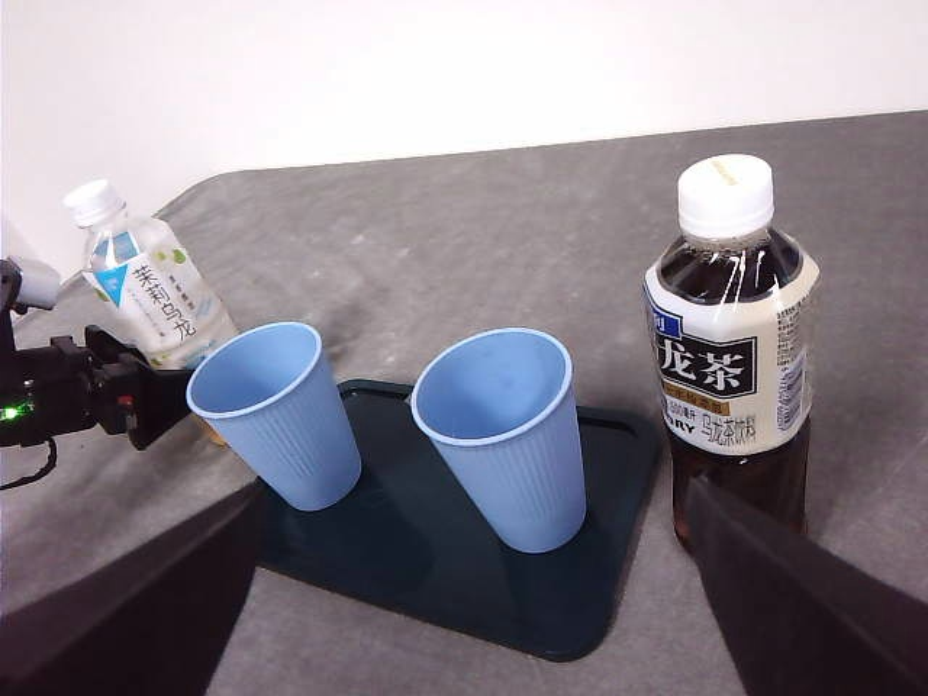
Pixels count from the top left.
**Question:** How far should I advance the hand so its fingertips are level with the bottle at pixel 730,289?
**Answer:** around 11.2 centimetres

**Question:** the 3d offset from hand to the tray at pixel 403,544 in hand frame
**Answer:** left by 4.3 centimetres, down by 18.0 centimetres, forward by 21.8 centimetres

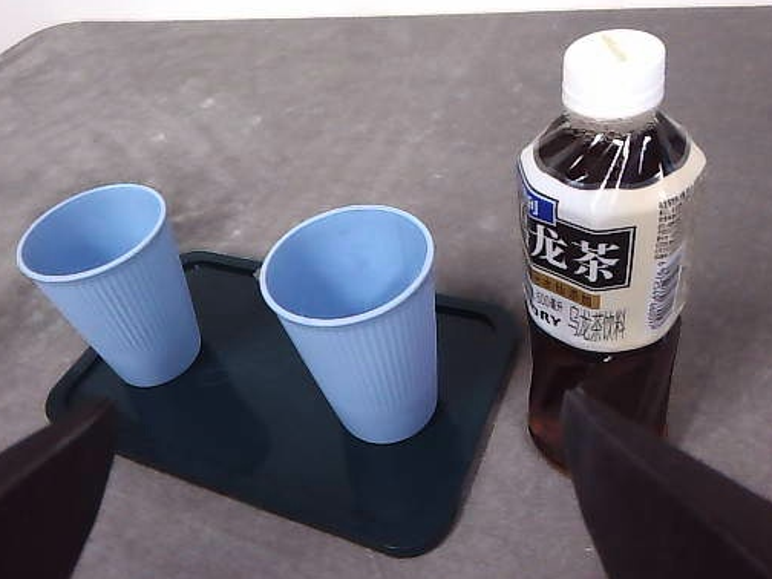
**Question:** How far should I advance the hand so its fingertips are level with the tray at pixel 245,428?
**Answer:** around 22.3 centimetres

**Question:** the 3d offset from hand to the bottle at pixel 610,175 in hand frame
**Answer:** right by 8.6 centimetres, up by 1.4 centimetres, forward by 11.1 centimetres

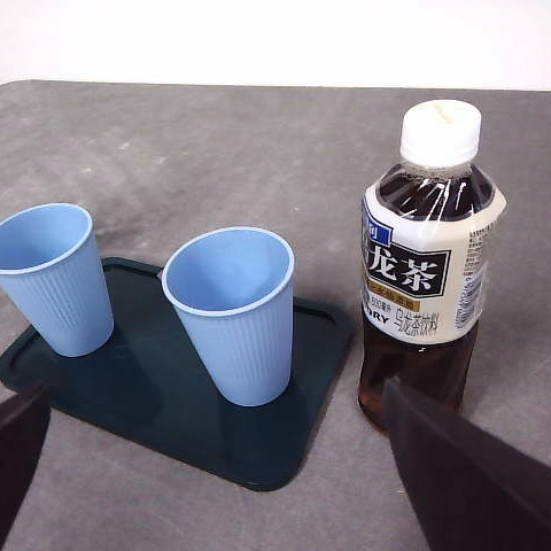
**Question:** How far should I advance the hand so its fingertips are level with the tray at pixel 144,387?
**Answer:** around 23.0 centimetres

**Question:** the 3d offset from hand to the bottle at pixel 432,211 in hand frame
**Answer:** right by 9.1 centimetres, up by 1.7 centimetres, forward by 11.0 centimetres

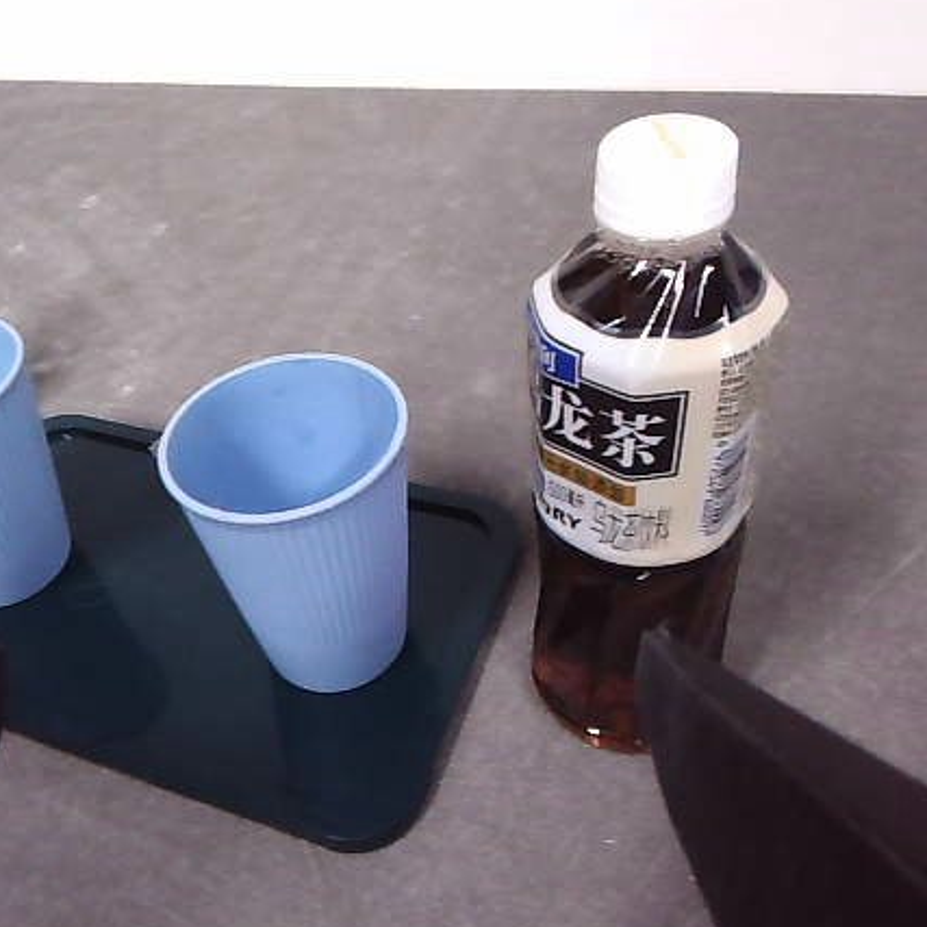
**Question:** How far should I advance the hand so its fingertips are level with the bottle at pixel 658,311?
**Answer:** around 11.4 centimetres

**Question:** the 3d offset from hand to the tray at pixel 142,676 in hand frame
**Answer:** left by 7.0 centimetres, down by 15.5 centimetres, forward by 21.8 centimetres

